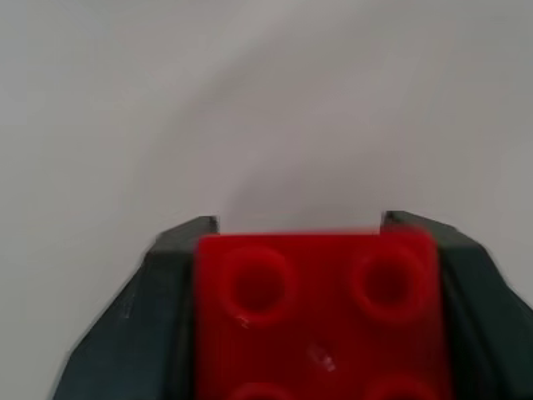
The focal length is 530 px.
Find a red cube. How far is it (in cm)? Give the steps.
Location: (325, 387)
Edge pixels: (195, 368), (446, 359)
Span in pixels = √((446 − 195)² + (368 − 359)²) = 251 px
Actual span ≈ 3.0 cm
Depth = focal length × actual span ÷ span in pixels = 530 × 3.0 ÷ 251 = 6.3 cm
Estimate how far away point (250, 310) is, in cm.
6.6
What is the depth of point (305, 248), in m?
0.067
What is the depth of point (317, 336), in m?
0.064
